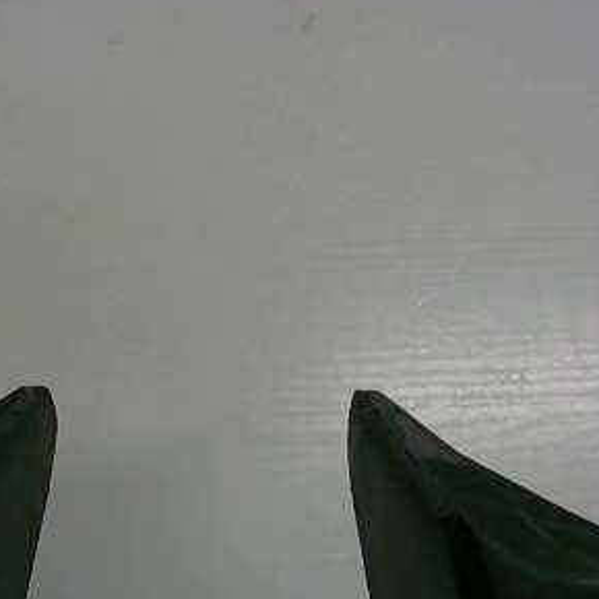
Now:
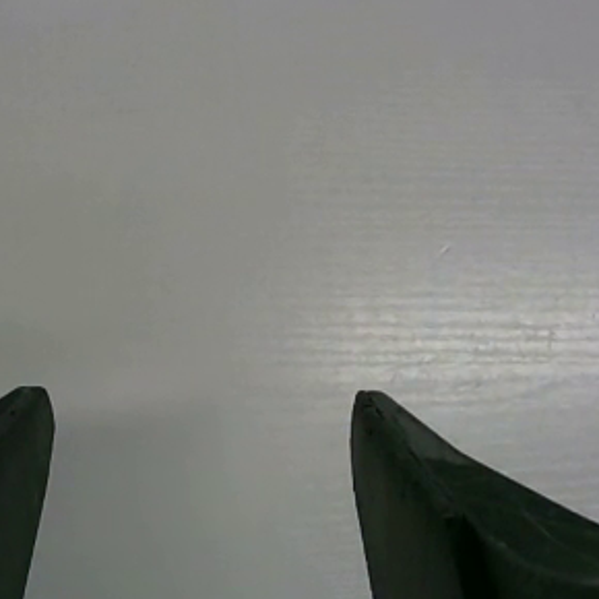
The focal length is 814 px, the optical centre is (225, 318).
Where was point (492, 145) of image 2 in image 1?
[459, 208]
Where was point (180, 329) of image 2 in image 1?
[183, 386]
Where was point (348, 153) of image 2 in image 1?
[328, 222]
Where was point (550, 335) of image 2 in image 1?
[522, 378]
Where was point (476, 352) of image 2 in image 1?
[454, 396]
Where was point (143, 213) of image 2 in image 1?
[145, 284]
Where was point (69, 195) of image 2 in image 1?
[78, 270]
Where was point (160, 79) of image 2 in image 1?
[156, 163]
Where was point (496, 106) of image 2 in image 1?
[461, 173]
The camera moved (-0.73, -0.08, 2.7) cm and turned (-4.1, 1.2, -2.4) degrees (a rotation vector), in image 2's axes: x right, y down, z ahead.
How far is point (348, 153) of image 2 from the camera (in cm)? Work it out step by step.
Same point in image 1: (328, 222)
Lens distortion: small
Corrected for the turn = (328, 222) rotated by (4.1, -1.2, 2.4) degrees = (317, 167)
Shift in x = 317 − 348 = -31 px
Pixels from centre = 317 − 225 = 92 px
Depth = (focal length × move right − pixels from centre × move ahead) ÷ shift = (814 × (-0.73) − 92 × 2.7) ÷ (-31) = (-594.22 − 248.4) ÷ (-31) = -842.62 ÷ (-31) = 27.2 cm
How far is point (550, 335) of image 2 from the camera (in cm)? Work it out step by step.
Same point in image 1: (522, 378)
Lens distortion: small
Corrected for the turn = (522, 378) rotated by (4.1, -1.2, 2.4) degrees = (500, 331)
Shift in x = 500 − 550 = -50 px
Pixels from centre = 500 − 225 = 275 px
Depth = (focal length × move right − pixels from centre × move ahead) ÷ shift = (814 × (-0.73) − 275 × 2.7) ÷ (-50) = (-594.22 − 742.5) ÷ (-50) = -1336.72 ÷ (-50) = 26.7 cm
